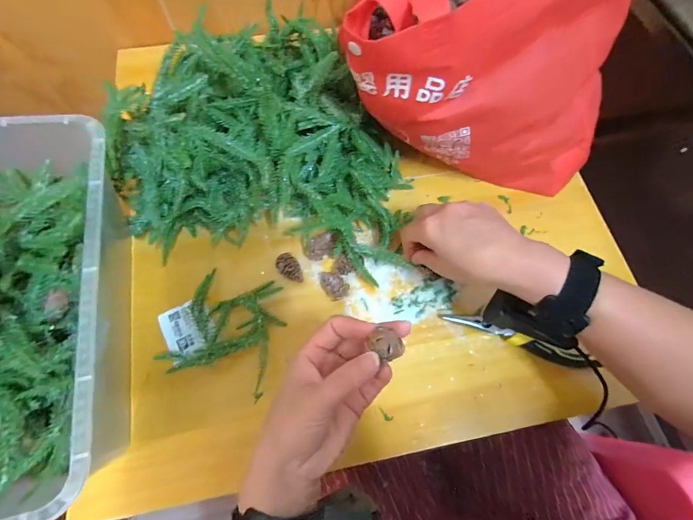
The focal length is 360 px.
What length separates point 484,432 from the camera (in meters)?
0.35

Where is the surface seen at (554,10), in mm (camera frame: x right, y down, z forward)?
(182, -218, 305)

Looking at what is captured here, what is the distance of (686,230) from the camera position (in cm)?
58.6

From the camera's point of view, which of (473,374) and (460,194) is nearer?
(473,374)

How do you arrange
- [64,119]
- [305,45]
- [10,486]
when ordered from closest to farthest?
1. [10,486]
2. [64,119]
3. [305,45]

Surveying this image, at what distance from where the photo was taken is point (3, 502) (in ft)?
0.75

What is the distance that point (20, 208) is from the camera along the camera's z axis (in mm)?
288

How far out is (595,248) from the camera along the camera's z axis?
42.1 centimetres

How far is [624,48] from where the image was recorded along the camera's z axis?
24.16 inches

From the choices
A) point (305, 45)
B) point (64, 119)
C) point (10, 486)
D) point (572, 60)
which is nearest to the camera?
point (10, 486)

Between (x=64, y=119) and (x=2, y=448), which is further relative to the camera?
(x=64, y=119)

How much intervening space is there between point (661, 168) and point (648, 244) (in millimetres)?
157

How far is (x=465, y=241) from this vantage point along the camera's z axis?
0.982 ft

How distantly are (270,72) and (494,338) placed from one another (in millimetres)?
386

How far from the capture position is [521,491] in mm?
363

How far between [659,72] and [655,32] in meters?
0.06

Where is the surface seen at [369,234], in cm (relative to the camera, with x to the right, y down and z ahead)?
(2.8, -3.0, 42.3)

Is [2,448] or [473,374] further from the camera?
[473,374]

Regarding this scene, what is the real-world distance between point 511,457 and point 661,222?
0.56 meters

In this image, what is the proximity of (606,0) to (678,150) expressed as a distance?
37.1 cm

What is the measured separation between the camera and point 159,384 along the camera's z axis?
0.37m

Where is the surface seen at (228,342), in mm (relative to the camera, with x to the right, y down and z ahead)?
(-115, 80, 359)

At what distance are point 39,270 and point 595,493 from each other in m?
0.56
